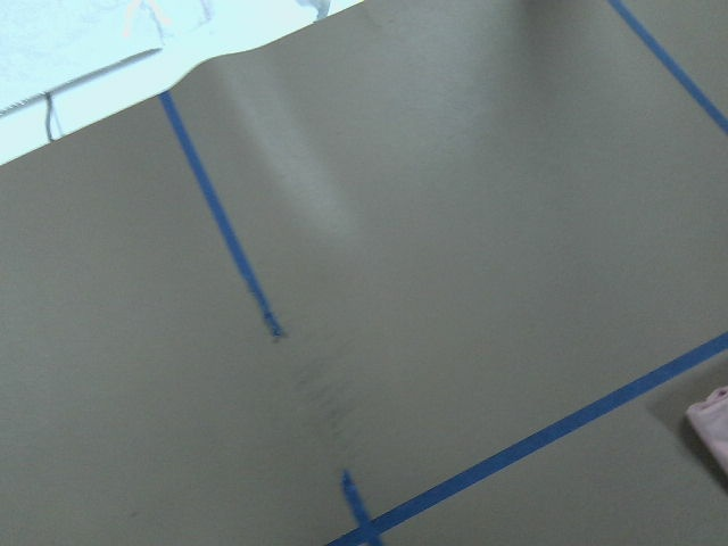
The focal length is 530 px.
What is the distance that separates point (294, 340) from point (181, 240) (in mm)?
128

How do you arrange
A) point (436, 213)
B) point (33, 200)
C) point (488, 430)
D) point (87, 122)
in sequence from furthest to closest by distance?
point (87, 122), point (33, 200), point (436, 213), point (488, 430)

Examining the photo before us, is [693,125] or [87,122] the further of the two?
[87,122]

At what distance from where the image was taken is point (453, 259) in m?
0.407

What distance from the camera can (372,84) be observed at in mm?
462

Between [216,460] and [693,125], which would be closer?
[216,460]

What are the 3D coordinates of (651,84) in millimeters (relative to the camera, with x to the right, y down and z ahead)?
(239, -160, 440)

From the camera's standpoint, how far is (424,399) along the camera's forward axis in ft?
1.235

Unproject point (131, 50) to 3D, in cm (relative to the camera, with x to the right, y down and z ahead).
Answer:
(-27.6, -26.8, 62.6)

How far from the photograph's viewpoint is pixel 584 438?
1.177ft

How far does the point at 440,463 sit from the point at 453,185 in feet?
0.696

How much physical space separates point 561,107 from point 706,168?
12.1 centimetres

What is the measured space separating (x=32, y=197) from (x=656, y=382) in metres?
0.516

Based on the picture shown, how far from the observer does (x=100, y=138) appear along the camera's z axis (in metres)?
0.467

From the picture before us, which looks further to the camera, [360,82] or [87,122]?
[87,122]

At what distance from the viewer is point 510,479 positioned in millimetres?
355

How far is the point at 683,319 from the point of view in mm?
378

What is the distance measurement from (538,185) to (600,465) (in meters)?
0.210

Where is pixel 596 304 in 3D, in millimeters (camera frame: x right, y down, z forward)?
(170, 21, 387)

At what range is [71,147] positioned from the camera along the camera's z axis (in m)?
0.467

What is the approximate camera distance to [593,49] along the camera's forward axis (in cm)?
45.6

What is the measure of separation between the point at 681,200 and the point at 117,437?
1.507 feet

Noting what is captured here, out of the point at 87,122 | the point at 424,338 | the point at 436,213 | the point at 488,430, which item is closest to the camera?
the point at 488,430
